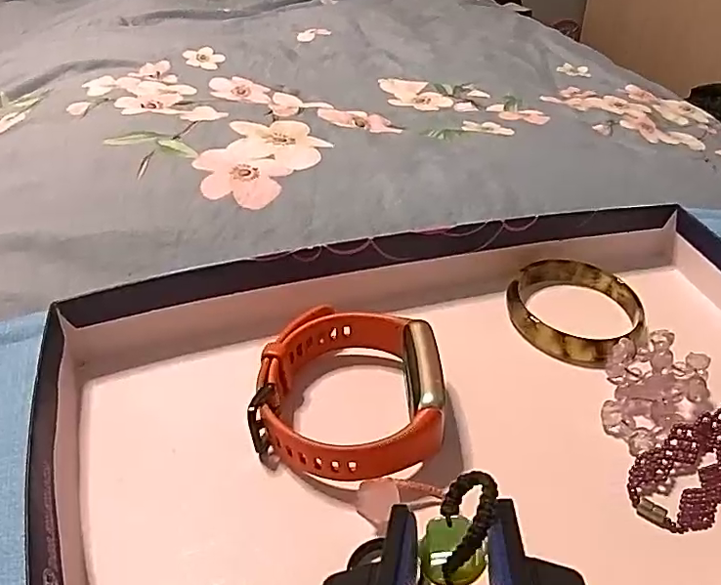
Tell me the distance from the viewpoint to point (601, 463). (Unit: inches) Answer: 7.4 inches
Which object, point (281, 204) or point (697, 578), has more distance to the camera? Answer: Point (281, 204)
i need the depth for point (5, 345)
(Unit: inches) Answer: 9.1 inches
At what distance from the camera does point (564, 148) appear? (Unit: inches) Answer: 24.3 inches
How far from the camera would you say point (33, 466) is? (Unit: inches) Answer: 5.9 inches
